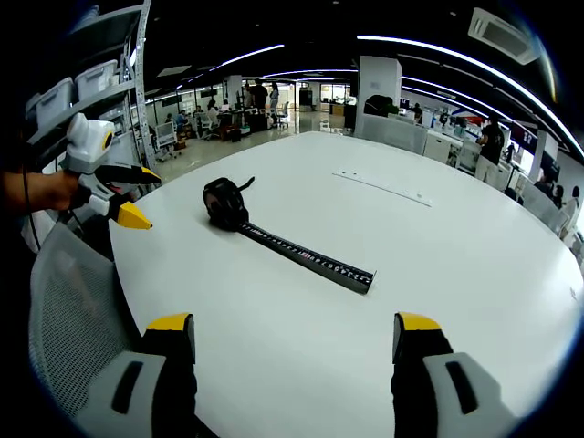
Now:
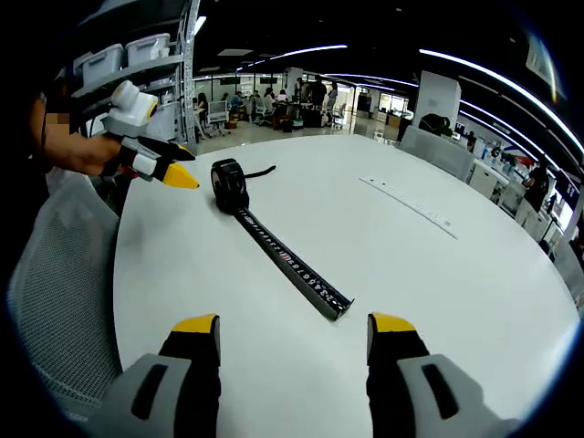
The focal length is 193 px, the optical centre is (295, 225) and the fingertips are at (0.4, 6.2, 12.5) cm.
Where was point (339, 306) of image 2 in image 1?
[366, 280]
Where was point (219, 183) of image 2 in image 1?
[217, 204]
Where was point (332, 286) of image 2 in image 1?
[354, 267]
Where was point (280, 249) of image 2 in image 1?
[298, 250]
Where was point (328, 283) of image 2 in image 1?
[350, 265]
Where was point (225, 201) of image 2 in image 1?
[226, 219]
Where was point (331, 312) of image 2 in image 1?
[361, 287]
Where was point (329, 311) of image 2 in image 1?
[360, 286]
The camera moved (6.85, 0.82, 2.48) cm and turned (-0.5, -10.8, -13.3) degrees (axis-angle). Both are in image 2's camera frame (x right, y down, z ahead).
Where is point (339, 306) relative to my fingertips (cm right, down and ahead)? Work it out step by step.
Same point in image 1: (366, 280)
Lens distortion: small
With the camera's turn undone = (366, 280) rotated by (0.5, 10.8, 13.3) degrees = (394, 303)
Parallax in x = 394 - 339 = 55 px
Pixels from centre = 394 - 295 = 99 px
Depth = (focal length · move right - pixels from centre · move ahead) / parallax = (193 · 6.85 - 99 · 2.48) / 55 = (1322.05 - 245.52) / 55 = 1076.53 / 55 = 19.6 cm
Right of the camera ≈ 4.8 cm
Down from the camera ≈ 8.9 cm
Offset = (right, down, depth) - fingertips = (4.8, 8.9, 19.6) - (0.4, 6.2, 12.5) = (4.4, 2.7, 7.1) cm
Between the fingers? no
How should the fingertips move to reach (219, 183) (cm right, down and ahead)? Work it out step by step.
Same point in image 1: (217, 204)
Lens distortion: small
With the camera's turn undone = (217, 204) rotated by (0.5, 10.8, 13.3) degrees = (263, 191)
Parallax in x = 263 - 219 = 44 px
Pixels from centre = 263 - 295 = -32 px
Depth = (focal length · move right - pixels from centre · move ahead) / parallax = (193 · 6.85 - (-32) · 2.48) / 44 = (1322.05 - (-79.36)) / 44 = 1401.41 / 44 = 31.9 cm
Right of the camera ≈ -13.4 cm
Down from the camera ≈ -7.4 cm
Offset = (right, down, depth) - fingertips = (-13.4, -7.4, 31.9) - (0.4, 6.2, 12.5) = (-13.8, -13.6, 19.4) cm
Between the fingers? no
